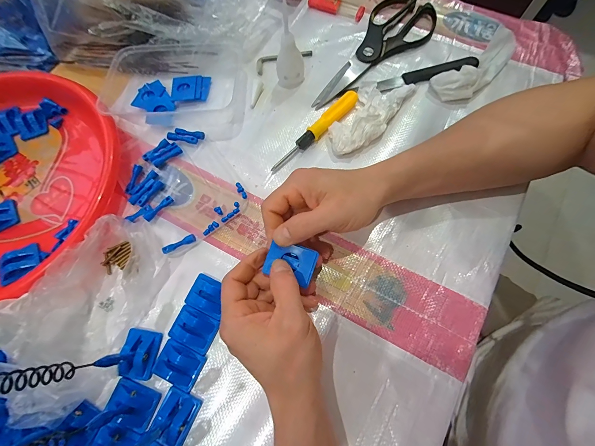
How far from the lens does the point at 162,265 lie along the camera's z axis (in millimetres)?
306

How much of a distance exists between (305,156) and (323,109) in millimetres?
69

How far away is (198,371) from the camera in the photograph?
267 mm

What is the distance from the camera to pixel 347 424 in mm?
248

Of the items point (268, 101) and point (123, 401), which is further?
point (268, 101)

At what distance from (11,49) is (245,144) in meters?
0.36

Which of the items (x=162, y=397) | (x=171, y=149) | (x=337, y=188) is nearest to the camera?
(x=337, y=188)

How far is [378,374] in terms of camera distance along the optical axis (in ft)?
0.85

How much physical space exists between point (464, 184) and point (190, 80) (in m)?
0.36

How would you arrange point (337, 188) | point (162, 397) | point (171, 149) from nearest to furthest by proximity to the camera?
1. point (337, 188)
2. point (162, 397)
3. point (171, 149)

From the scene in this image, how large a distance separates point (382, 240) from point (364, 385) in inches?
5.58

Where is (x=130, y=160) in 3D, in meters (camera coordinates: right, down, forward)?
(-0.210, -0.078, 0.346)

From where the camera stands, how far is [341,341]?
10.68 inches

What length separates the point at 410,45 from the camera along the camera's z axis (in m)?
0.38

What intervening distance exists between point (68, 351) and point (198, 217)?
17.5cm

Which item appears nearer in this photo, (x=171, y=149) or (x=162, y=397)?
(x=162, y=397)

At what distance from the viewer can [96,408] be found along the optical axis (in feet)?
0.86

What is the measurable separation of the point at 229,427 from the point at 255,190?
0.787ft

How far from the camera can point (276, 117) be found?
1.164ft

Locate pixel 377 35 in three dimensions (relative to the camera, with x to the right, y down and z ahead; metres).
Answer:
(0.109, -0.256, 0.375)

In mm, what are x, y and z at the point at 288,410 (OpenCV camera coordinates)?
(-6, 139, 203)

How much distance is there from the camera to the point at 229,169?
1.110 feet

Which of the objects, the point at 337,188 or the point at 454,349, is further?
the point at 454,349
